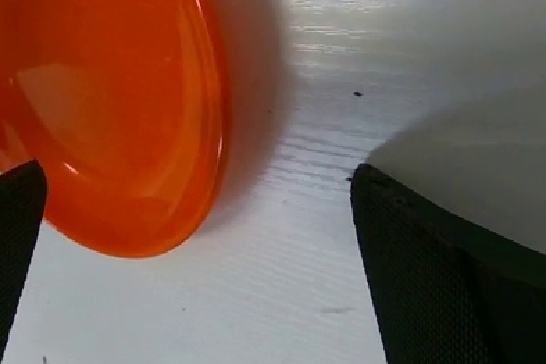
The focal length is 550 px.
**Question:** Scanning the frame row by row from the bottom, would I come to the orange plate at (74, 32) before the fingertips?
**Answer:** No.

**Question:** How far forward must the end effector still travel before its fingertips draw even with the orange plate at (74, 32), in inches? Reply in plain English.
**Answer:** Looking down the gripper's axis, the fingertips are behind the orange plate at (74, 32) by 2.4 in.

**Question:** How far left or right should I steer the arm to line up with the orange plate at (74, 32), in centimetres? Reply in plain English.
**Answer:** In the left-right direction, the orange plate at (74, 32) is displaced from the claw by 4.6 cm left.

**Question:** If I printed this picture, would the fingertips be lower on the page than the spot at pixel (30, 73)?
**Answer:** Yes.

